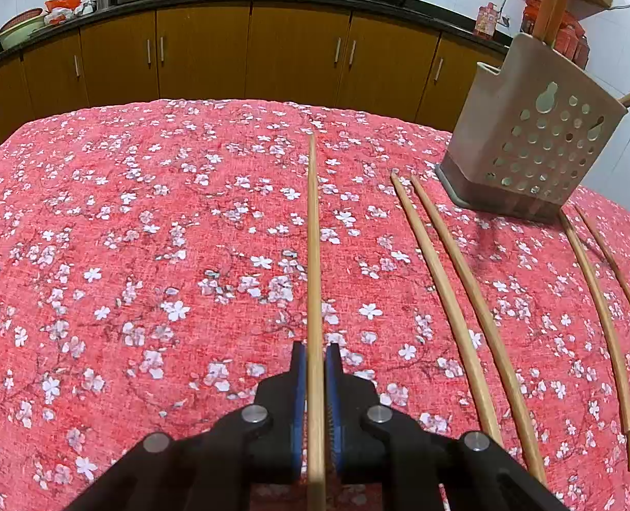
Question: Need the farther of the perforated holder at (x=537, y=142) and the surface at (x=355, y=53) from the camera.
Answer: the surface at (x=355, y=53)

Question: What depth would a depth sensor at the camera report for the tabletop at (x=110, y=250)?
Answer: 15.0 centimetres

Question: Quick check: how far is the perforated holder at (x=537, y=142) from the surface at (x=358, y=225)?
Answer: 15.3 centimetres

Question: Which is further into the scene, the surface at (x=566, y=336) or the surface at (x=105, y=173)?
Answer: the surface at (x=105, y=173)

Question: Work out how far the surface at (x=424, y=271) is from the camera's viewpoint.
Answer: 17.3 centimetres

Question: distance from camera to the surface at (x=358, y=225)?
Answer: 19.0 centimetres

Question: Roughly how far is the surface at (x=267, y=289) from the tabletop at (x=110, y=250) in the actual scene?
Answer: 9.3 centimetres

